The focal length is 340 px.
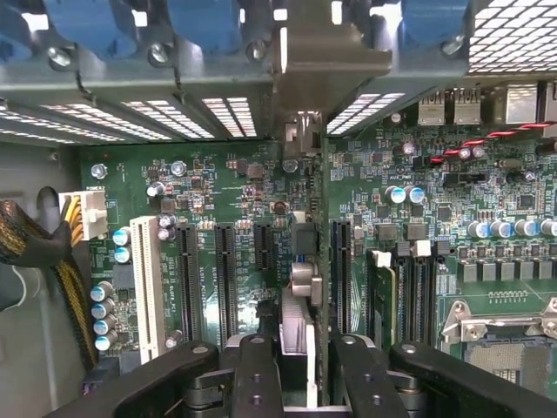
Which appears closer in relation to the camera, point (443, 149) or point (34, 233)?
point (34, 233)

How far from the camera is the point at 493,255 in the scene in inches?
7.44

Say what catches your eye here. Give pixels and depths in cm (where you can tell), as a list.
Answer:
- open processor socket (513, 336): 19.2 cm
- gpu (299, 260)

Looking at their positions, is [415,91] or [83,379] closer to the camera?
[415,91]

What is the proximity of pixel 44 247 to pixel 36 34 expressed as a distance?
8.4cm

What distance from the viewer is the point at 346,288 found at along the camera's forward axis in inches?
7.21

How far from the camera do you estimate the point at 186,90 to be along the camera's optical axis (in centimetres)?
7.7

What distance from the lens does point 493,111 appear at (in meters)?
0.163

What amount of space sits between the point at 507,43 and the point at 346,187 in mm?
92

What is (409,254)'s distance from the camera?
0.176 metres

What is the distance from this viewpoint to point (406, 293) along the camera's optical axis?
18.8 cm

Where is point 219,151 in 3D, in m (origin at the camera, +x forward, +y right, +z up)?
(0.181, -0.030, 0.032)

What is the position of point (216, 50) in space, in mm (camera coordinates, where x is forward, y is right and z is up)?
(67, -12, 32)

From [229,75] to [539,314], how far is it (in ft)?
0.715

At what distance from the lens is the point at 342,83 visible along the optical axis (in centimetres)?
7.8

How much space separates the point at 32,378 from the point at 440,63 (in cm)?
19.5

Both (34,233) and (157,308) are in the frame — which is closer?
(34,233)

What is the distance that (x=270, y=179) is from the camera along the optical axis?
0.183 metres
